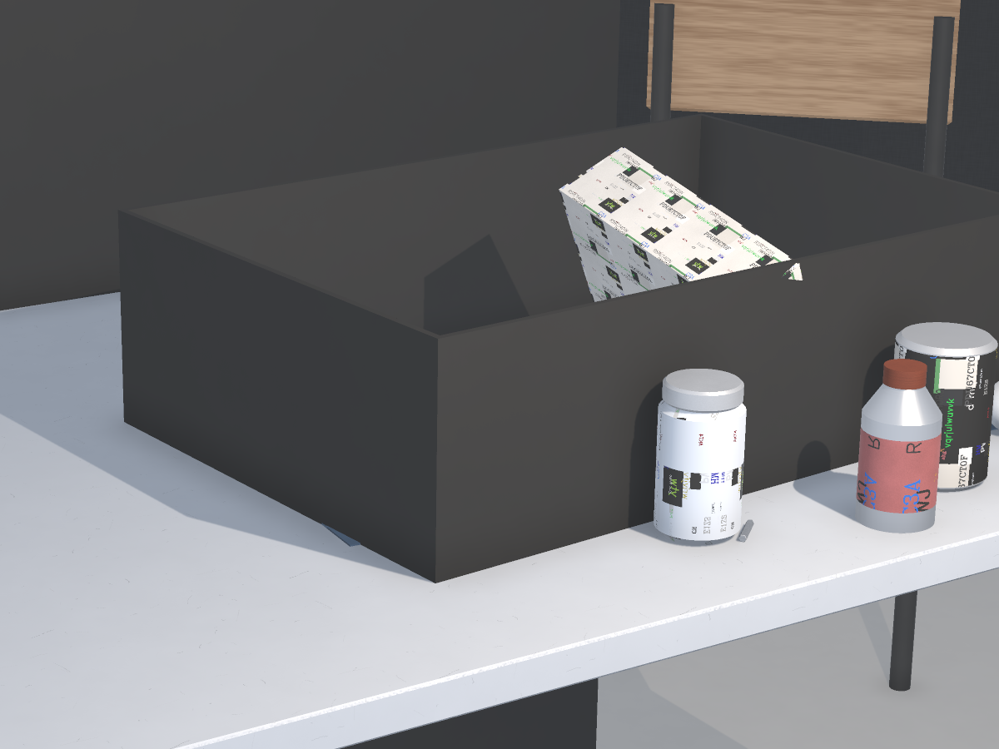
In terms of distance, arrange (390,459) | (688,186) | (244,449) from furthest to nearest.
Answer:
(688,186) → (244,449) → (390,459)

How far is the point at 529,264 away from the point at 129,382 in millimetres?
402

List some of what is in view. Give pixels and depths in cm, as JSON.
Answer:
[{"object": "bottle", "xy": [899, 452], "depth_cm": 181.0}]

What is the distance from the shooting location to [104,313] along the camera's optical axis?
2.296m

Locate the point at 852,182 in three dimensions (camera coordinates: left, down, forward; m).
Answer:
(-0.296, -0.161, 2.189)

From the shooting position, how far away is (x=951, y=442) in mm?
1891

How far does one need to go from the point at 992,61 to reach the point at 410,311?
2.564 m

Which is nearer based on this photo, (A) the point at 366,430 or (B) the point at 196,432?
(A) the point at 366,430

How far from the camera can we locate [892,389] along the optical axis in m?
1.813

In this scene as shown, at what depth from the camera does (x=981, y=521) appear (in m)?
1.853

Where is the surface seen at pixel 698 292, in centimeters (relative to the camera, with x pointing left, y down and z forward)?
(-13.9, -5.7, 181.2)

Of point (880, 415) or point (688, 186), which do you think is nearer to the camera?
point (880, 415)

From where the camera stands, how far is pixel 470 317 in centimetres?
221.1

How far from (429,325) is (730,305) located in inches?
16.30

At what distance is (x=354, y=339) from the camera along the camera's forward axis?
1.750 m

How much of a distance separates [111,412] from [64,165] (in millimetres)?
339

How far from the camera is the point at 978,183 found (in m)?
4.577

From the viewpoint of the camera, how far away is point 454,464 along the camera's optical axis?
1.710 metres
